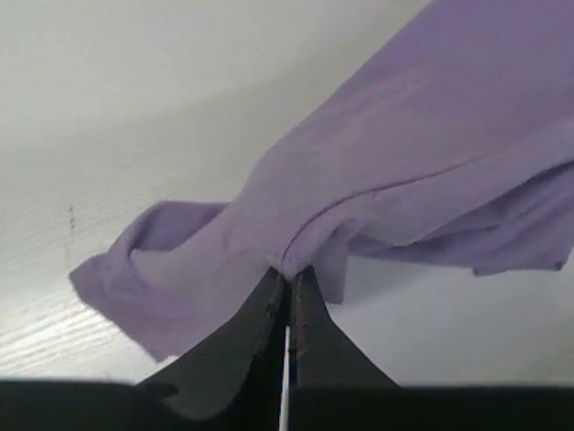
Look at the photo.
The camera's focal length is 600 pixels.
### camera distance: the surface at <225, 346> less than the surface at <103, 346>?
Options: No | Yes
Yes

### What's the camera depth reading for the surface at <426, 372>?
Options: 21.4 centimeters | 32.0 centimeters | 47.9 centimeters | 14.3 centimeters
47.9 centimeters

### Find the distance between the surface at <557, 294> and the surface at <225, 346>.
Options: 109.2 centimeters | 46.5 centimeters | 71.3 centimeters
46.5 centimeters

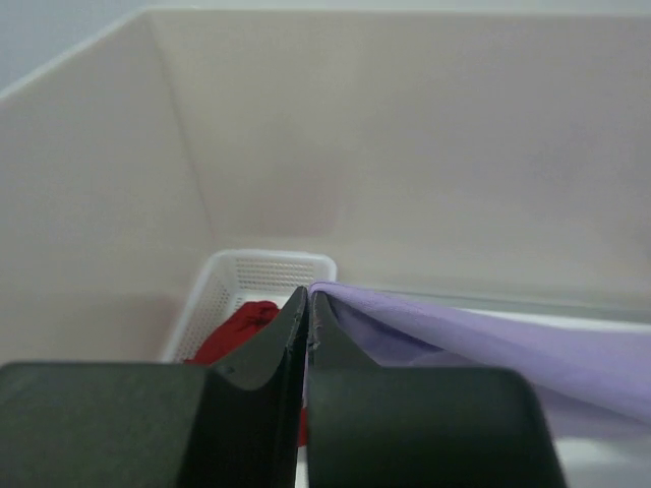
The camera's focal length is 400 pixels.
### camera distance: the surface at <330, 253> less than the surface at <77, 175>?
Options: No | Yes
No

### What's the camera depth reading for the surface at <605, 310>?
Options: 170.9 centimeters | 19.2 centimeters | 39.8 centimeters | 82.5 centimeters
82.5 centimeters

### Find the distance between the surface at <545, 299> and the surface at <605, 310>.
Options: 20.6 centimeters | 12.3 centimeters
12.3 centimeters

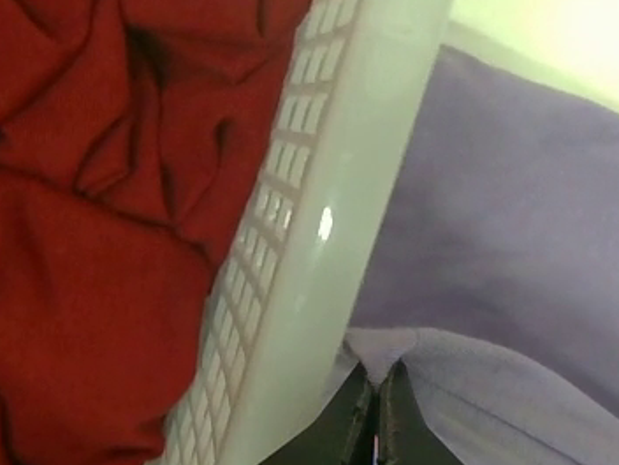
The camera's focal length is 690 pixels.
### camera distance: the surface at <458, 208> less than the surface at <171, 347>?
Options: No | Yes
No

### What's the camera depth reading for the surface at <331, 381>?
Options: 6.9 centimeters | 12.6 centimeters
12.6 centimeters

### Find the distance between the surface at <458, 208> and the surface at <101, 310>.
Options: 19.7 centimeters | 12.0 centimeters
12.0 centimeters

